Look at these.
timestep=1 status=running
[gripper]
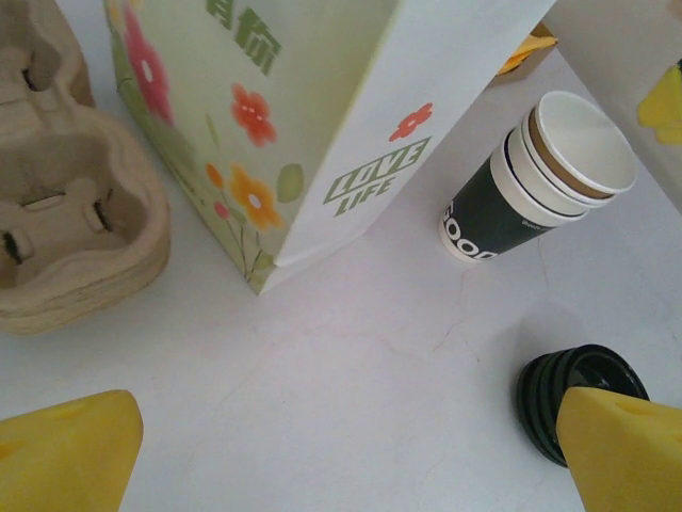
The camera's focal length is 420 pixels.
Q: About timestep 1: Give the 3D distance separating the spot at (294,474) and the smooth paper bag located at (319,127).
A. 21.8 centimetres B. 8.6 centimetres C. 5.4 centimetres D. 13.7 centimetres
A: A
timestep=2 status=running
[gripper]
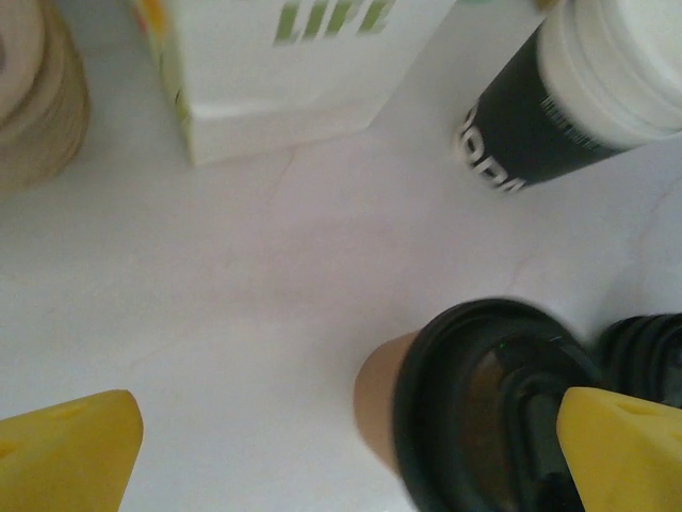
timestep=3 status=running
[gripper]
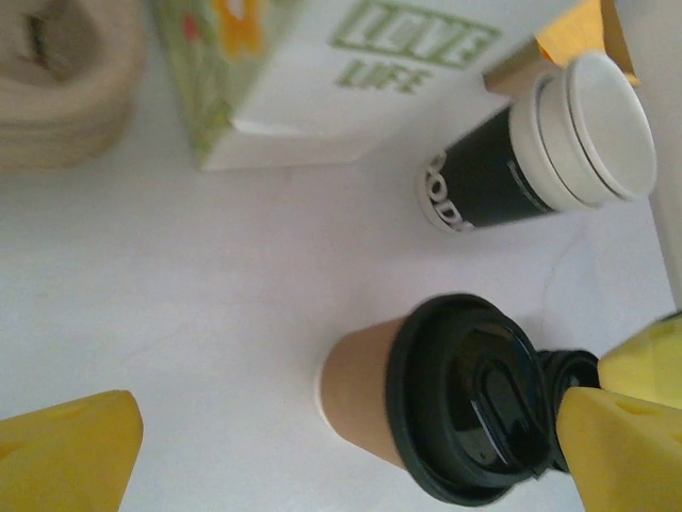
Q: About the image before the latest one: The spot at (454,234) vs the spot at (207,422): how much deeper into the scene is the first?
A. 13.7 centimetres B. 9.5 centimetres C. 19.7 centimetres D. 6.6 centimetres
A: D
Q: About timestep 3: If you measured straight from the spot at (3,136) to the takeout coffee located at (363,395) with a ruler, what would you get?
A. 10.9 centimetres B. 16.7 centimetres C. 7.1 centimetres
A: B
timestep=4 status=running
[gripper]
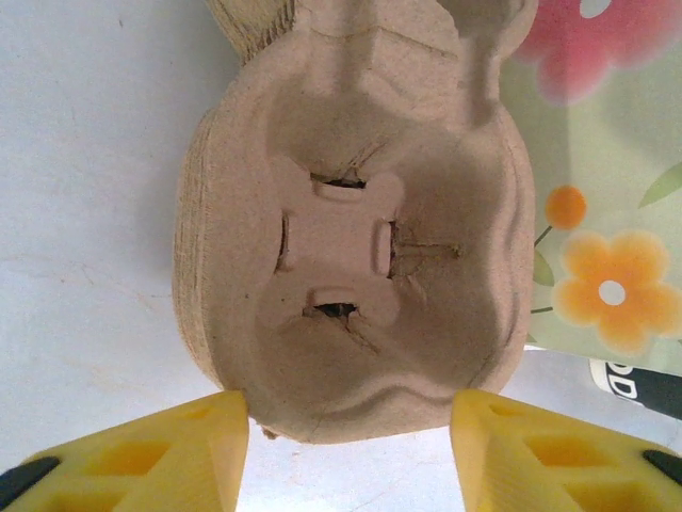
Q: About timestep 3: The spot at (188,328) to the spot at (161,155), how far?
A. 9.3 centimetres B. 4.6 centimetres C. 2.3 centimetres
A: A
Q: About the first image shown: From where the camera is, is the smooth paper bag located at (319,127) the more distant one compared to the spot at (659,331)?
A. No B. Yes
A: A
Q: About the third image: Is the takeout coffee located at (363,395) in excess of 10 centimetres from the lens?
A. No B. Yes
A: B
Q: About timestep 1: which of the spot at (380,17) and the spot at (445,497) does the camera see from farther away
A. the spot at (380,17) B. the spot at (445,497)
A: B
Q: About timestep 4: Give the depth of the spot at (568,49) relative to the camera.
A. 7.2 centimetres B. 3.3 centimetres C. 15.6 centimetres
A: C
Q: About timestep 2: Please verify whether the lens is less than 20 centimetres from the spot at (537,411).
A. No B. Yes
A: B
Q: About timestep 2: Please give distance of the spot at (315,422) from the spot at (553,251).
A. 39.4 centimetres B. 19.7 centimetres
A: B
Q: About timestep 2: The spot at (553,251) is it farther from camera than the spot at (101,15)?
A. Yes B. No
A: A
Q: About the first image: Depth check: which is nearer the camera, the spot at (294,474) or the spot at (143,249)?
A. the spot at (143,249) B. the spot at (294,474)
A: A
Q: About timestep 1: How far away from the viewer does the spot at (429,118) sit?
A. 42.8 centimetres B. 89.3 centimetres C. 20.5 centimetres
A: C
